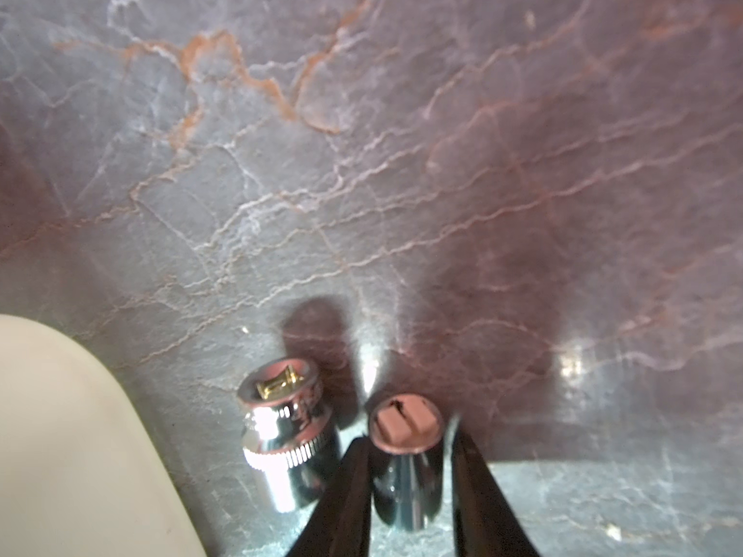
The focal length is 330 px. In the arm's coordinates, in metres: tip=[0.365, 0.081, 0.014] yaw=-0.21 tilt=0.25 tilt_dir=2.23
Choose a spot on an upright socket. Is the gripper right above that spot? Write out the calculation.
Upright socket: pixel (407, 469)
Going straight down, the gripper lands at: (408, 459)
Gap right in the image ≈ 0.003 m
Gap up in the image ≈ 0.011 m (measured in the arm's xy plane; from this camera angle, the point appears below the landing spot)
Image right, in the arm's axes = (cos(yaw), sin(yaw)) = (cos(-0.21), sin(-0.21)) = (0.978, -0.208)
Image up, in the arm's axes = (-sin(yaw), cos(yaw)) = (0.208, 0.978)
Move = gap right × image right + gap up × image up = 0.003 × (0.978, -0.208) + 0.011 × (0.208, 0.978) = (0.005, 0.010) m
Goal = tip + move = (0.365, 0.081) + (0.005, 0.010) = (0.370, 0.091) m
Length of the move = √(0.005² + 0.010²) = 0.011 m
Lined up (within 0.02 m)? 0.011 < 0.02, so yes
